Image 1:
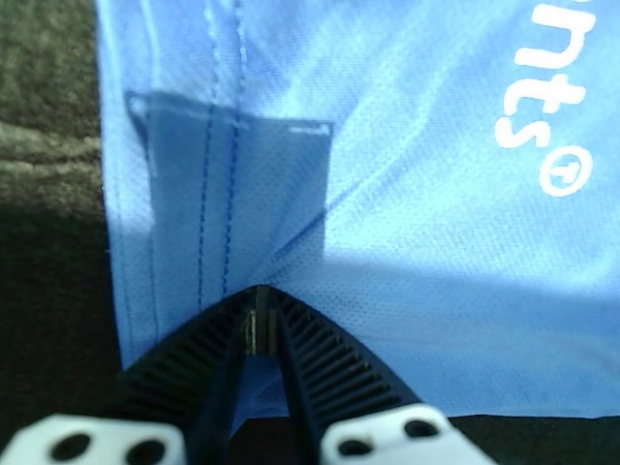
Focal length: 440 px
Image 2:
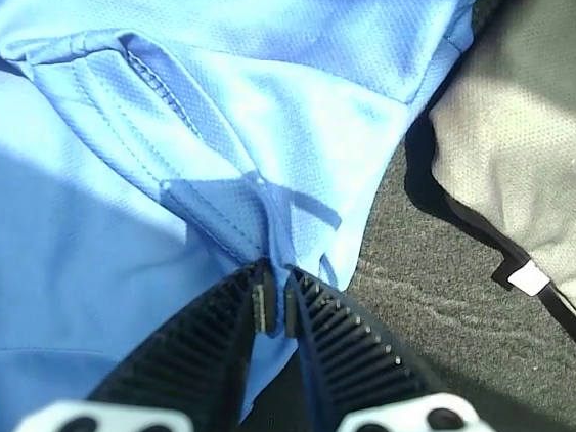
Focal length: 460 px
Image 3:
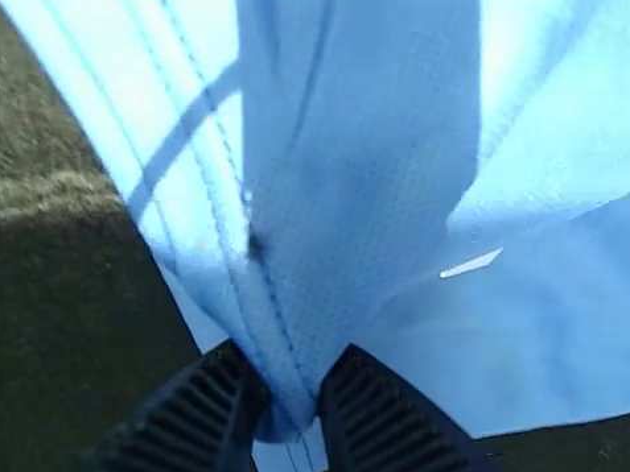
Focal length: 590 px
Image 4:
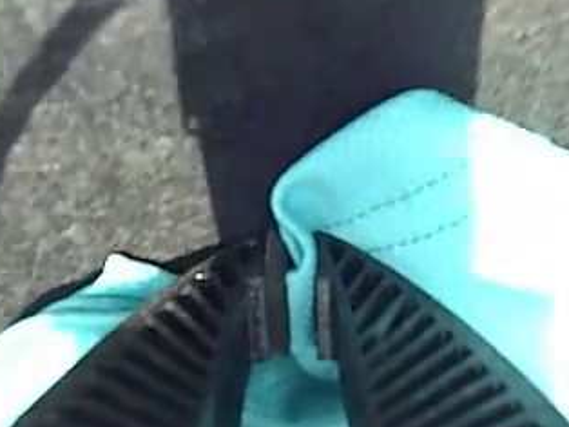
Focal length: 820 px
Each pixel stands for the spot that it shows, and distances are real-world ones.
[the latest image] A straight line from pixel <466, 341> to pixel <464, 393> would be 0.01 m long.
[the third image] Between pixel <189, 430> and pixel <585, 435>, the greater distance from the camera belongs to pixel <585, 435>.
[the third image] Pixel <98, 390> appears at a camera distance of 0.20 m.
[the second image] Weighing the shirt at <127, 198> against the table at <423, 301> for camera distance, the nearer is the shirt.
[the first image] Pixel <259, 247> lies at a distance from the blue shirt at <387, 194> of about 0.04 m.
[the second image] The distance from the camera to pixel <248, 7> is 0.15 m.
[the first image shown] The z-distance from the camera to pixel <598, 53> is 0.12 m.
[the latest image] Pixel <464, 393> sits 0.10 m from the camera.
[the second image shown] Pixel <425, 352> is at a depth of 0.23 m.
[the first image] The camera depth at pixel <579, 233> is 0.14 m.
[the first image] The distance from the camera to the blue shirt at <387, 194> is 0.12 m.
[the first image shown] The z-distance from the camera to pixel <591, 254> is 0.14 m.
